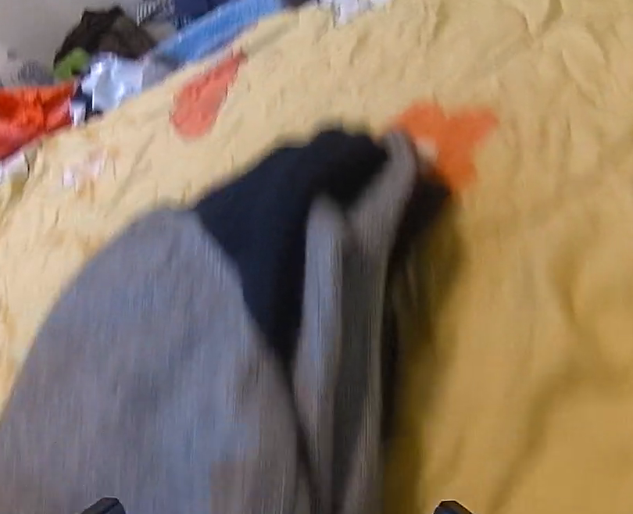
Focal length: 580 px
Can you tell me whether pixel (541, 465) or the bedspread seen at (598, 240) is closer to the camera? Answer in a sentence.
When pixel (541, 465) and the bedspread seen at (598, 240) are compared by distance to the camera, the closer is pixel (541, 465).
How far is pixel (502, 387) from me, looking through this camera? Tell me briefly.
Pixel (502, 387) is at a depth of 165mm.
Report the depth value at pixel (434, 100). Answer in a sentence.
Seen from the camera, pixel (434, 100) lies at a depth of 318mm.
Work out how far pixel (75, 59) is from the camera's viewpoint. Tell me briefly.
Measured from the camera, pixel (75, 59) is 2321mm away.
